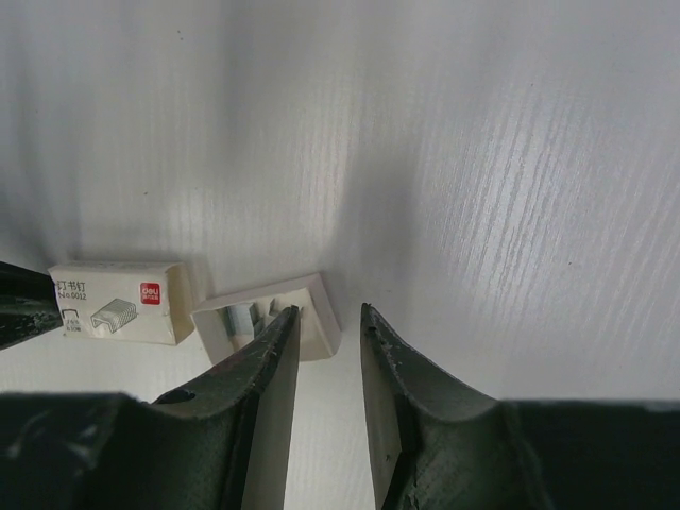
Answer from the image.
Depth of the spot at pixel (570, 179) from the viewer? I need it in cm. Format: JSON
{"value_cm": 13.8}
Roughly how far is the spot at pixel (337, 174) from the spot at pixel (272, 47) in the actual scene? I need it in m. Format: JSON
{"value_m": 0.048}
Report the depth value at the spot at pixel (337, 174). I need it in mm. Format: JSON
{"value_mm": 150}
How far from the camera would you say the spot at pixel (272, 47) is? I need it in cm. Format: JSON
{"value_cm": 14.0}
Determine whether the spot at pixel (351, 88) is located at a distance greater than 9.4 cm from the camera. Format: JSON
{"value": true}
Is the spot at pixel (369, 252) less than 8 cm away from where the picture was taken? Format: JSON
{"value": false}
